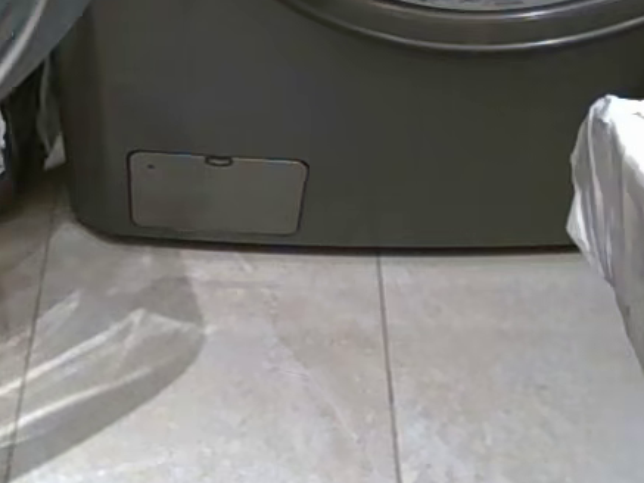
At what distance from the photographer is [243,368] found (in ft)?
3.02

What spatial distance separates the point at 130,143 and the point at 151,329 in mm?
191

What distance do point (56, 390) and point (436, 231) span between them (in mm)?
400

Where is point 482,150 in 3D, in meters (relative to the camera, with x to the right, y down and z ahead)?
(0.140, -0.083, 0.888)

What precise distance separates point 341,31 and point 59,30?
24.1cm

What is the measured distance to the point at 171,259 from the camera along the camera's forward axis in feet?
3.22

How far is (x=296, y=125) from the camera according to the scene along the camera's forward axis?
0.84m

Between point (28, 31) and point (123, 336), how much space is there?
16.08 inches

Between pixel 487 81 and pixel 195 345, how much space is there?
0.36m

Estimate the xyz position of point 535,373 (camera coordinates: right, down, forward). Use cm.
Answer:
(19.6, 12.2, 95.3)

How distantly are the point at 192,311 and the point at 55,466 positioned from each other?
7.82 inches

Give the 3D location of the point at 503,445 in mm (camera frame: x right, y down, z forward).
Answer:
(156, 180, 904)

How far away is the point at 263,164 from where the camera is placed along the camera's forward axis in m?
0.88

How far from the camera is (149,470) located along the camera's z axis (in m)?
0.85

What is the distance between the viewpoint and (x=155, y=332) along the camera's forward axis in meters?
0.93

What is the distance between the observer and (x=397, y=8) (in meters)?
0.77

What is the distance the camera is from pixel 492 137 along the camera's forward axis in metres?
0.87

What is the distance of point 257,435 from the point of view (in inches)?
34.70
